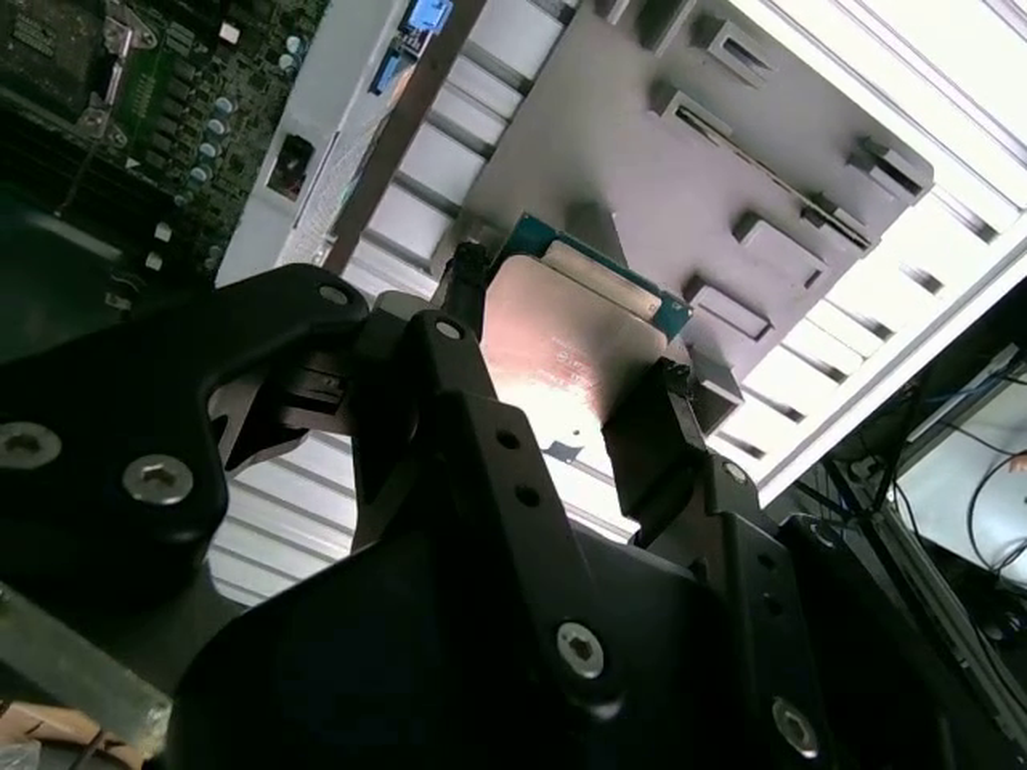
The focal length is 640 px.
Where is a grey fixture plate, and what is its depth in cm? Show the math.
Location: (708, 215)
Edges: (526, 98), (835, 282)
Size in the image = √((835 - 526)² + (282 - 98)²) = 360 px
Physical size ≈ 21.5 cm
Depth = focal length · physical size / size in the image = 640 · 21.5 / 360 = 38.2 cm
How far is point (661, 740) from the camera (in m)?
0.064
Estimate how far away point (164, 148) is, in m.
0.334
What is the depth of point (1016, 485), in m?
1.400
